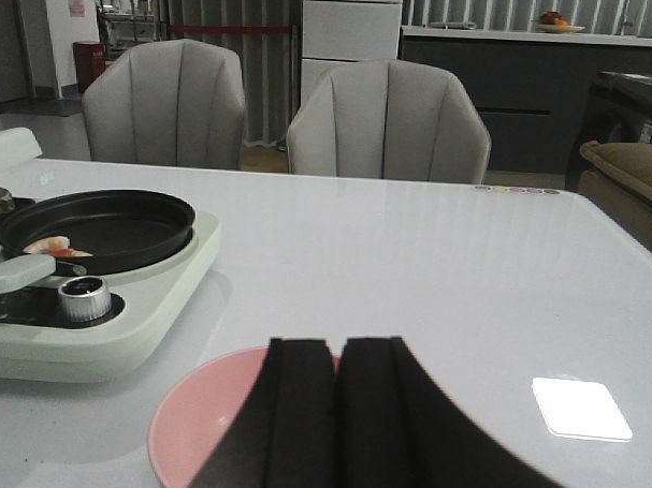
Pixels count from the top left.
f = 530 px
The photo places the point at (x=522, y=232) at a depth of 0.72m.
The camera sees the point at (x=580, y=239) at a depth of 0.70m.
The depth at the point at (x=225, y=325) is 0.48m.
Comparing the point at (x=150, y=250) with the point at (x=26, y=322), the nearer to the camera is the point at (x=26, y=322).
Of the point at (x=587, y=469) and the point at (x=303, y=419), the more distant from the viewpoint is the point at (x=587, y=469).
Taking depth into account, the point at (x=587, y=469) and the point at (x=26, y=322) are 0.39m apart.
